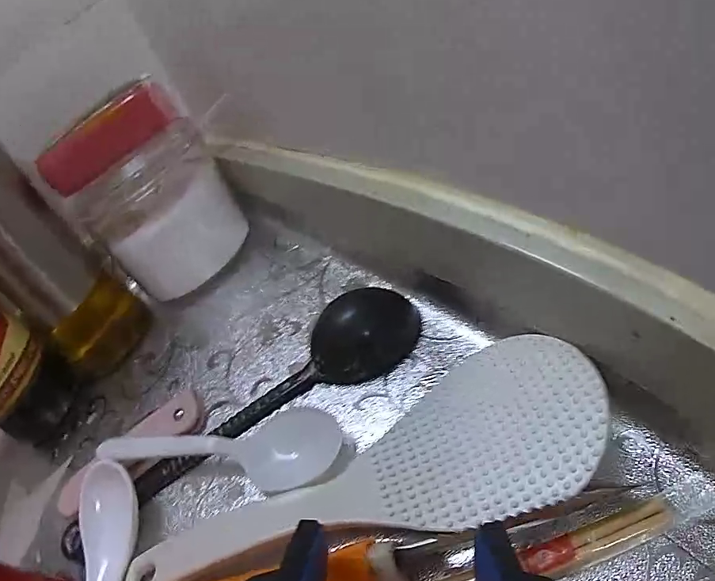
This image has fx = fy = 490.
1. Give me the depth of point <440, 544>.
Approximately 12.4 cm.
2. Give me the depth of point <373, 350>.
Approximately 18.7 cm.
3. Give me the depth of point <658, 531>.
Approximately 10.8 cm.
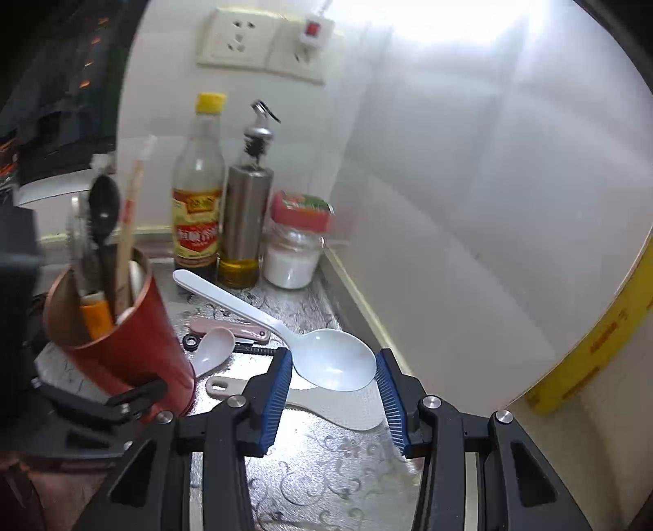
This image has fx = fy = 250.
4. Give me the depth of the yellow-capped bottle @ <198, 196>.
Approximately 24.1 cm.
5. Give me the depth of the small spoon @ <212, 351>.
Approximately 25.1 cm.
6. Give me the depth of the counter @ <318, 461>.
Approximately 20.9 cm.
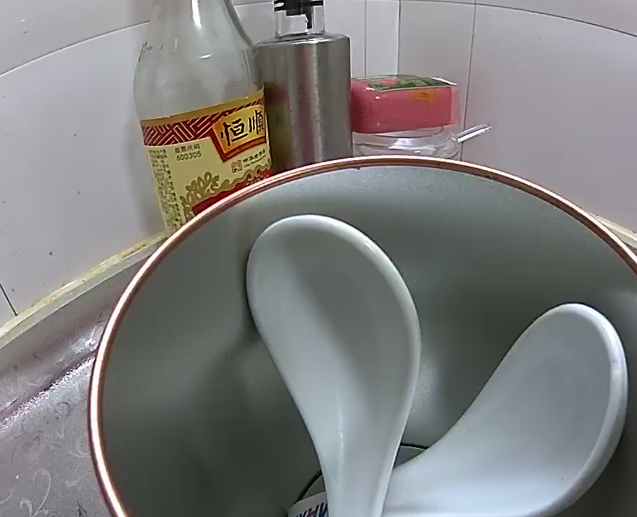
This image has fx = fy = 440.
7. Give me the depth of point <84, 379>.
Approximately 23.7 cm.
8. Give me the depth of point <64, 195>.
Approximately 22.3 cm.
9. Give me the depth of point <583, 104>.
Approximately 24.3 cm.
